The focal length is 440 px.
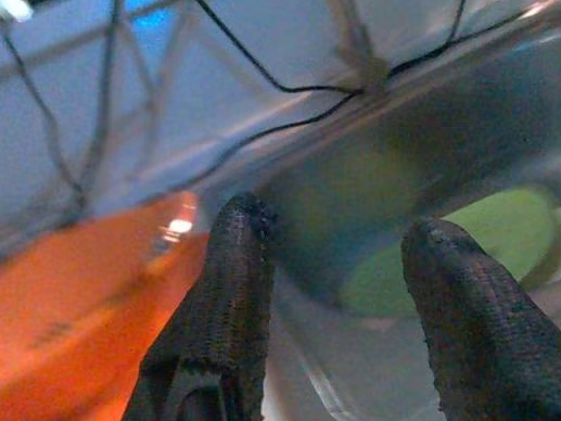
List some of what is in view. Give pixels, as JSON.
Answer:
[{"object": "green plate", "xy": [488, 242]}]

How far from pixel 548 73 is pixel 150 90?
18.14 inches

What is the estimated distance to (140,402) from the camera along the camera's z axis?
2.40 inches

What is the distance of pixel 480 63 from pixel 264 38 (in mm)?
257

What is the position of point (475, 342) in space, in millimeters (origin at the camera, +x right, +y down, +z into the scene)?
(30, 20, 66)

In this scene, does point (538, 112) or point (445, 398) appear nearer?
point (445, 398)

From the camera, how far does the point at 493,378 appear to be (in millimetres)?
61

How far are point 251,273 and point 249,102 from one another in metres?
0.49

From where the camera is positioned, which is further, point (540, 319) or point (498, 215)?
point (498, 215)

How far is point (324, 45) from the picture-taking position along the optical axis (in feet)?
1.77

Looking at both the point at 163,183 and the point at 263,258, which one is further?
the point at 163,183

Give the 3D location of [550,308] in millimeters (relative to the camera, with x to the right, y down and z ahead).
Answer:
(104, 38, 162)

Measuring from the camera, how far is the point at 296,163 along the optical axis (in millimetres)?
477

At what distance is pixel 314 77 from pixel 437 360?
0.50m

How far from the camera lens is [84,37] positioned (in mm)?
457

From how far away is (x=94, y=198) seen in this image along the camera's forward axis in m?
0.52

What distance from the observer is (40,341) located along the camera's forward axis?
0.29m

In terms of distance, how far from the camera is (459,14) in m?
0.58
